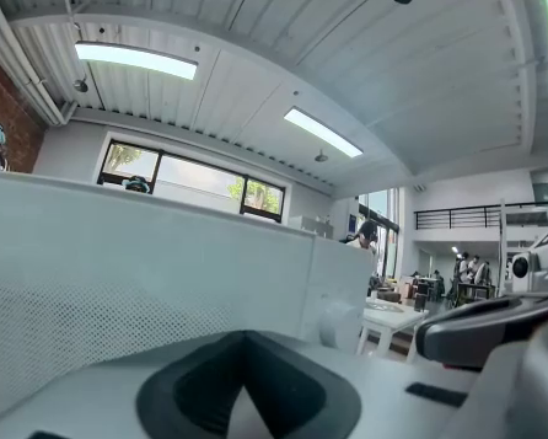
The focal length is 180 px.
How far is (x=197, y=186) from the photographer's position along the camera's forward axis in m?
3.046

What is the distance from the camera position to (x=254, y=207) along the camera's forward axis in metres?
3.566

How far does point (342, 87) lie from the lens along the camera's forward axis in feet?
5.936

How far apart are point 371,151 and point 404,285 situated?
16.427 ft

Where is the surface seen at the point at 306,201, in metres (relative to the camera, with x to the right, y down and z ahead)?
(0.707, -0.403, 4.083)

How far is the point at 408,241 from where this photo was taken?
6.010 meters

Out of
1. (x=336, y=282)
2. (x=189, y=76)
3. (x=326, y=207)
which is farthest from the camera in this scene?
(x=326, y=207)

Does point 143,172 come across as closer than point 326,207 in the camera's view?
Yes

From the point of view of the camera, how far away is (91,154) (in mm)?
1902

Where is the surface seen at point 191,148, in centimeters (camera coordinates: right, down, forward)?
(-133.0, -121.9, 281.6)

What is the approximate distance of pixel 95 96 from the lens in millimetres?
1655

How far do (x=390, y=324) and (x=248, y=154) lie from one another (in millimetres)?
3121

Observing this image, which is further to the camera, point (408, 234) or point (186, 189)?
point (408, 234)

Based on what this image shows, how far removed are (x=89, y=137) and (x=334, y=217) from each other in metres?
5.117

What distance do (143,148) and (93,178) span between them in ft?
3.142

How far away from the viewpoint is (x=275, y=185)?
3.887 meters

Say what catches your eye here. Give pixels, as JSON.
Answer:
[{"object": "dotted mesh window", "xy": [55, 310]}]

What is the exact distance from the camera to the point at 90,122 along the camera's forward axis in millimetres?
1889
